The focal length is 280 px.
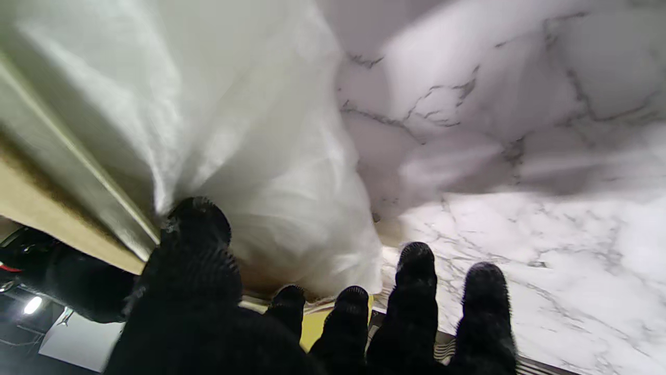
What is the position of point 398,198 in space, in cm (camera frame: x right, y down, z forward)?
(5.3, 0.0, 20.9)

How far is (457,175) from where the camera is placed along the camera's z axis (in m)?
0.163

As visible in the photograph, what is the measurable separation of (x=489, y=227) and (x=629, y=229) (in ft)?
0.216

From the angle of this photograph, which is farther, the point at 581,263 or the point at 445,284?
the point at 445,284

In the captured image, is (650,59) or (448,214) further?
(448,214)

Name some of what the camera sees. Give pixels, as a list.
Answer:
- white pillow (251, 157)

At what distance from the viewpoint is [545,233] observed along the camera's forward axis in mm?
168

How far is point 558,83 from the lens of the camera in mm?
101

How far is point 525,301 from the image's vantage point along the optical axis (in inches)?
9.95

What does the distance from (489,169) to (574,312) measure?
0.180 meters

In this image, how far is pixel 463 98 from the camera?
12.2cm

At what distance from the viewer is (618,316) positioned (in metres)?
0.205

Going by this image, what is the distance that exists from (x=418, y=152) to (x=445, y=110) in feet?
0.113

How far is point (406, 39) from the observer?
113mm

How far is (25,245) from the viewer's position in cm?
25.4

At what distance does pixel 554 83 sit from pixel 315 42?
0.292 feet

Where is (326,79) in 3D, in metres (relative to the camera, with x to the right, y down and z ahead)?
(0.000, -0.052, 0.125)

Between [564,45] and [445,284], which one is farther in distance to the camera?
[445,284]
